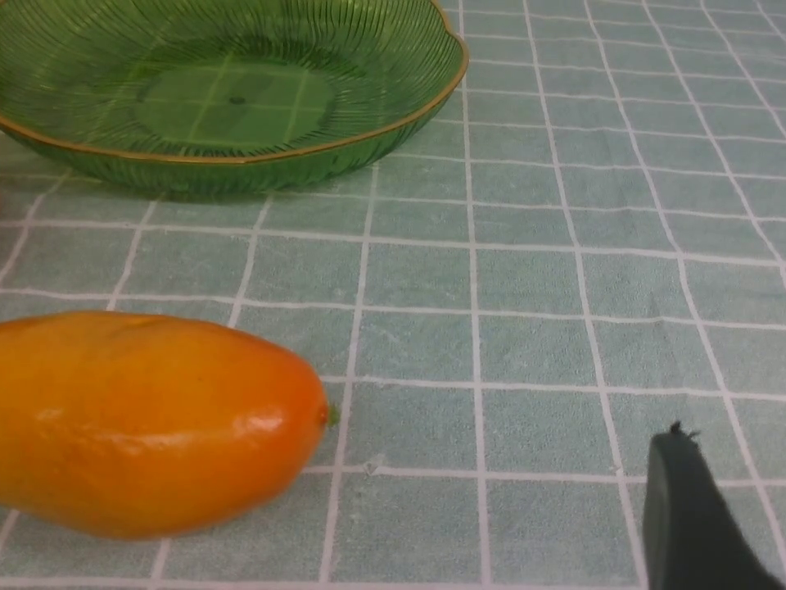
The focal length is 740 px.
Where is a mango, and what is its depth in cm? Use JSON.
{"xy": [118, 423], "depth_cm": 18.8}
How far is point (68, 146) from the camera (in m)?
0.307
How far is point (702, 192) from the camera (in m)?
0.385
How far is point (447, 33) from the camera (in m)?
0.413
